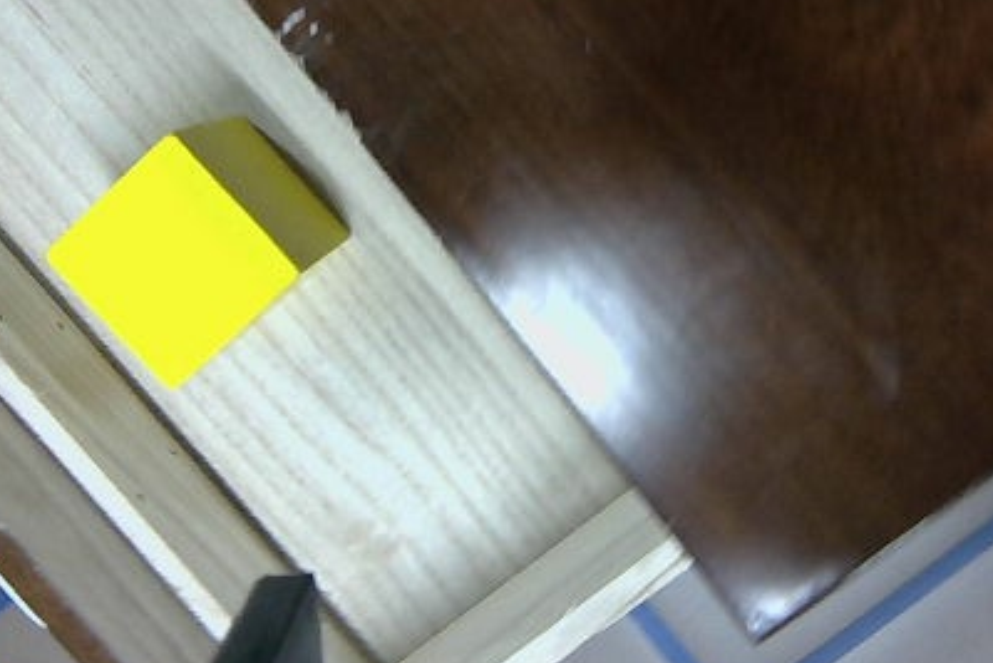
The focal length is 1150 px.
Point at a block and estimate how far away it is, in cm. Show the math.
Position in the image: (209, 227)
Edge pixels: (104, 322), (285, 160)
Size in the image = √((285 − 104)² + (322 − 160)²) = 243 px
Physical size ≈ 6.8 cm
Distance from the camera = focal length × physical size / size in the image = 1150 × 6.8 / 243 = 32.2 cm
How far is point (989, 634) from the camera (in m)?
0.48
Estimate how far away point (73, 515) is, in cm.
31.3
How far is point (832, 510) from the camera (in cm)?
26.0
